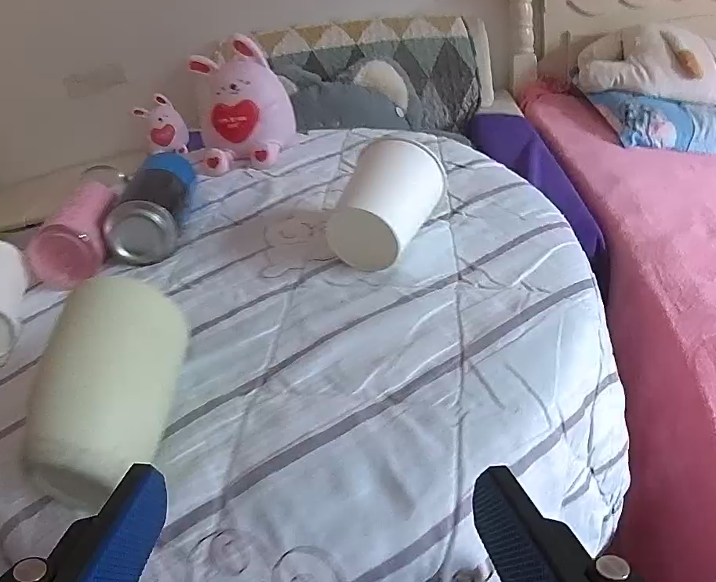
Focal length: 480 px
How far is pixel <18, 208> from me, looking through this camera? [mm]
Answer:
1350 millimeters
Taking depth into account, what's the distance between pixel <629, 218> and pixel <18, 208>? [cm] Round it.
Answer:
172 centimeters
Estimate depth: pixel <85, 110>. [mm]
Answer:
1422 millimeters
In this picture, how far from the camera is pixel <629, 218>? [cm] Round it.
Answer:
66 centimeters
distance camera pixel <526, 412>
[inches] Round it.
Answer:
9 inches
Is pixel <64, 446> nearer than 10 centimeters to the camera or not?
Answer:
Nope
